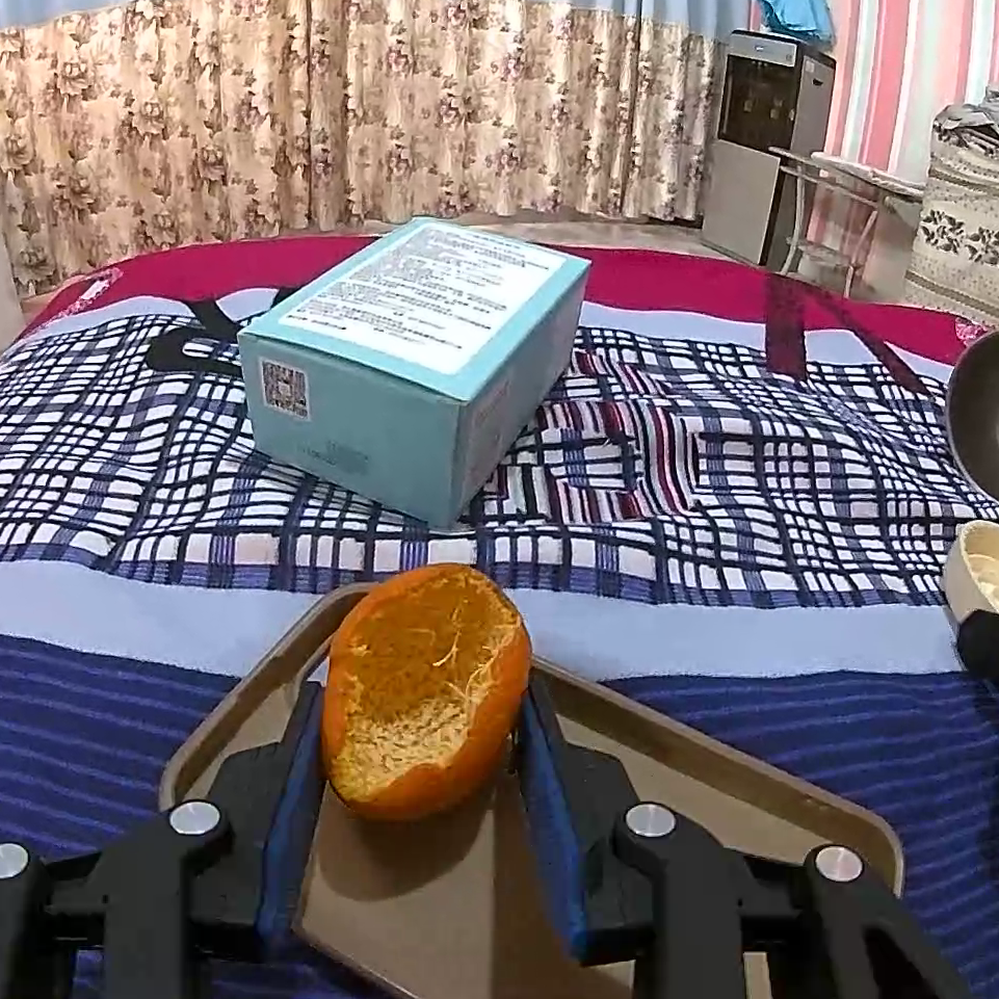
Camera-relative depth: does the orange peel move closer or farther to get to the teal cardboard box located at (416, 360)?
A. closer
B. farther
B
Is the orange peel wider than 2 cm in width?
A. No
B. Yes
B
Which side is the brown tray located at (733, 796) on compared to the teal cardboard box located at (416, 360) in the image, right or left?
A. right
B. left
A
For the orange peel, the stationary target, which direction must the brown tray located at (733, 796) be moved horizontally in the image?
A. left
B. right
A
